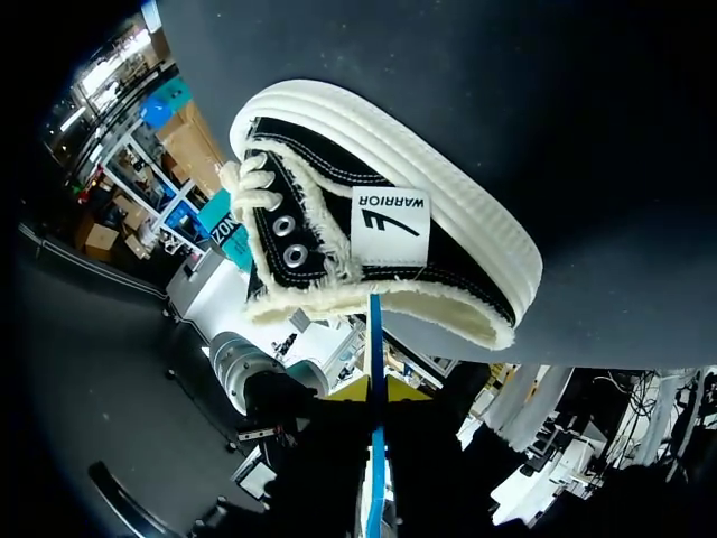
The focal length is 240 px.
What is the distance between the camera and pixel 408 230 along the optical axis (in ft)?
0.33

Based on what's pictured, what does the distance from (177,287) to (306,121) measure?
3.50 meters

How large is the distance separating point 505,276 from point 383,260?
60 mm

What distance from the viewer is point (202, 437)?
6.223ft

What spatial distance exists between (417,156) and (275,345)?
9.250 feet

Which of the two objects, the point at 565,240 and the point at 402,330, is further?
the point at 402,330

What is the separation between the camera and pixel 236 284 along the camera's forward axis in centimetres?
262.9

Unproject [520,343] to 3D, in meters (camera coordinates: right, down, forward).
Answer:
(0.155, 0.061, 0.207)

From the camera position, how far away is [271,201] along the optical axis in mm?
109

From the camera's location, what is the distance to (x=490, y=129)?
76 mm

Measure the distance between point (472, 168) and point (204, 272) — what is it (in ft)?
10.90

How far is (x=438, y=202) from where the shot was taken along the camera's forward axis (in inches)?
3.97

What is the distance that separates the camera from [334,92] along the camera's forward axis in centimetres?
10.0

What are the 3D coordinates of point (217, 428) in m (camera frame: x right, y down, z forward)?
(-1.987, 1.841, 2.107)

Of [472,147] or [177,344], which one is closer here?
[472,147]

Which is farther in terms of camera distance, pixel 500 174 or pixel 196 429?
pixel 196 429

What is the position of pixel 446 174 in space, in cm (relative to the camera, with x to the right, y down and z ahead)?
(3.6, -5.4, 10.3)

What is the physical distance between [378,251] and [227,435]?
11.047 feet

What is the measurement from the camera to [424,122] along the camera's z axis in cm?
9.6

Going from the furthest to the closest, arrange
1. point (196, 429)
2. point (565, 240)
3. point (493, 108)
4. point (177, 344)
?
point (177, 344)
point (196, 429)
point (565, 240)
point (493, 108)

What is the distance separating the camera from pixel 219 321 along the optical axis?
2.51 meters

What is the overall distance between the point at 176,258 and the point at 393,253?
3.41m

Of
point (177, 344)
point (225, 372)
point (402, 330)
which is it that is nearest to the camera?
point (225, 372)
